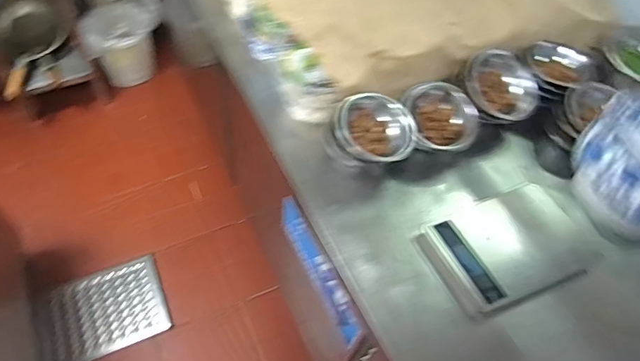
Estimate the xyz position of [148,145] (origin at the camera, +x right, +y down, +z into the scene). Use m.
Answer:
(-0.709, -0.142, 1.698)

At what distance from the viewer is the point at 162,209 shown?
1.63 m

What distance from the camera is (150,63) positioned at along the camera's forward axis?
1.88m

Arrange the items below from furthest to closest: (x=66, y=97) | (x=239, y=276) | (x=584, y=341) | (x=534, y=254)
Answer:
(x=66, y=97)
(x=239, y=276)
(x=534, y=254)
(x=584, y=341)

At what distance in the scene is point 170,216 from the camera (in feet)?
5.37

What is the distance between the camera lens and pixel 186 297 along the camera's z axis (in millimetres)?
1460

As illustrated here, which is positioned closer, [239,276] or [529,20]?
[529,20]

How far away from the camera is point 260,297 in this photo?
1367 millimetres

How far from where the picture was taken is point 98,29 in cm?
169.7

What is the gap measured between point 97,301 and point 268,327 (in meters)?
0.59

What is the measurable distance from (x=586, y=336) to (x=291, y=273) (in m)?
0.87

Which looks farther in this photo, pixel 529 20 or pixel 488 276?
pixel 529 20

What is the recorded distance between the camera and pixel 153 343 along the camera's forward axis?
50.84 inches

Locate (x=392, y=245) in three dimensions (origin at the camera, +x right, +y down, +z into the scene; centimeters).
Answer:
(11.1, 10.6, 70.0)

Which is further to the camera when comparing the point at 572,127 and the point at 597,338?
the point at 572,127

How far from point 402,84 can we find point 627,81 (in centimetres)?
40.2

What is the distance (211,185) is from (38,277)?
68.9cm

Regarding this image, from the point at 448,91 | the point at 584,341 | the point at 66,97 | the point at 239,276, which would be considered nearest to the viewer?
the point at 584,341

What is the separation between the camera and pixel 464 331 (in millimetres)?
636

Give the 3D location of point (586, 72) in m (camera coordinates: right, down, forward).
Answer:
(0.494, -0.199, 0.901)

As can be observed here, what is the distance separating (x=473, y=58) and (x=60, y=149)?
5.019 ft

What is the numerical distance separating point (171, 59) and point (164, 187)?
0.63 m

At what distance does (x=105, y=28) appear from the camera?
1711 millimetres
